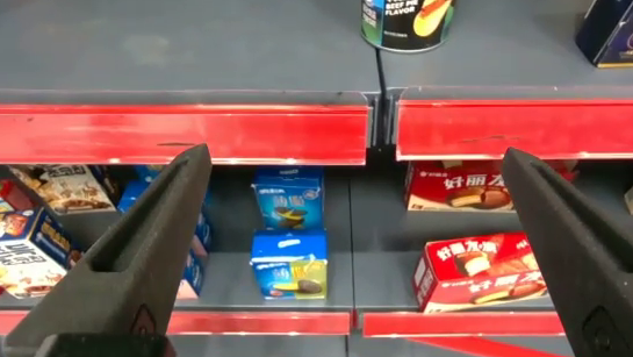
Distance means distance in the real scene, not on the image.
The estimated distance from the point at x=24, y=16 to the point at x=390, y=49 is 303 mm.
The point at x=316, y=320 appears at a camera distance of 597 mm.
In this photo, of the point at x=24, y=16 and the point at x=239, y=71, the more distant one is the point at x=24, y=16.
